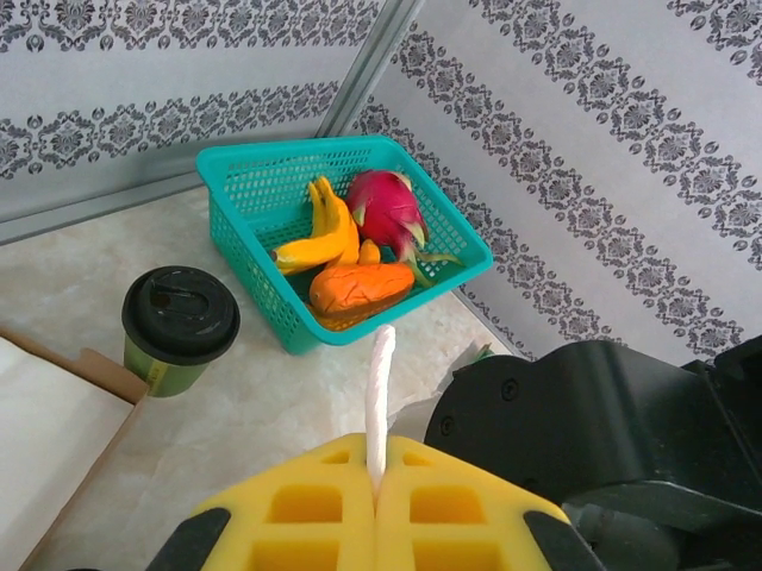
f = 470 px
> Going from the black lid @ (181, 315) to the cardboard box @ (97, 369), what are the camera-frame left/right, up/down and forward/back distances?
8.1 cm to the left, then 4.6 cm down, then 2.6 cm forward
> If the fingers spread to 5 cm, is the black lid narrow enough for them? Reply YES or NO.
NO
